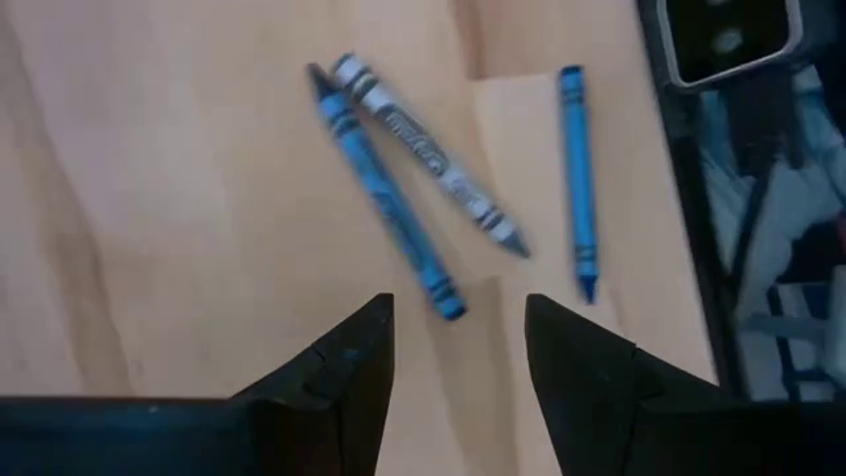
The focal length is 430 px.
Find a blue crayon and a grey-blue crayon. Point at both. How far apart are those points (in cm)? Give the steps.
Blue crayon: at (333, 103), depth ≈ 12.8 cm
Grey-blue crayon: at (357, 78), depth ≈ 13.1 cm
Difference in the image plane ≈ 1.1 cm
Depth difference = 13.1 - 12.8 = 0.3 cm
Total distance = sqrt(difference in the image plane^2 + depth difference^2) = sqrt(1.1^2 + 0.3^2) = 1.1 cm
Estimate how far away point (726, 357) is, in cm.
20.1
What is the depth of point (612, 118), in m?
0.18
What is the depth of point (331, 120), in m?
0.13
